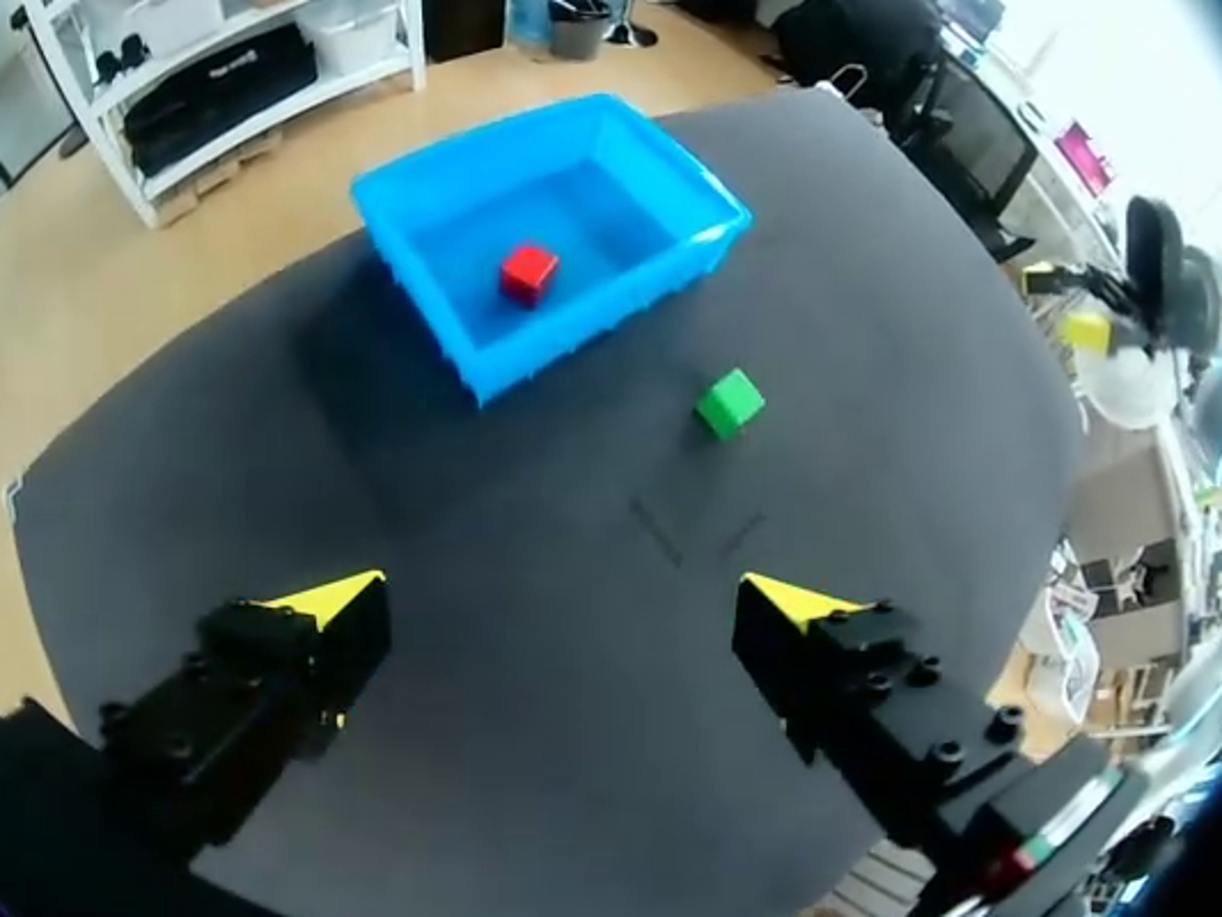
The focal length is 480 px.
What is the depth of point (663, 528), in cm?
28.9
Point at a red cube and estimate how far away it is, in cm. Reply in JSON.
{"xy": [530, 267], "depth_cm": 30.6}
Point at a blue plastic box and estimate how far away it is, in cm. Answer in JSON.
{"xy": [581, 177], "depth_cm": 38.4}
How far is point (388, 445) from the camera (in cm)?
29.0
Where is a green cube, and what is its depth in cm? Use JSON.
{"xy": [734, 400], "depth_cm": 29.5}
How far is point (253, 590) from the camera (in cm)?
24.4
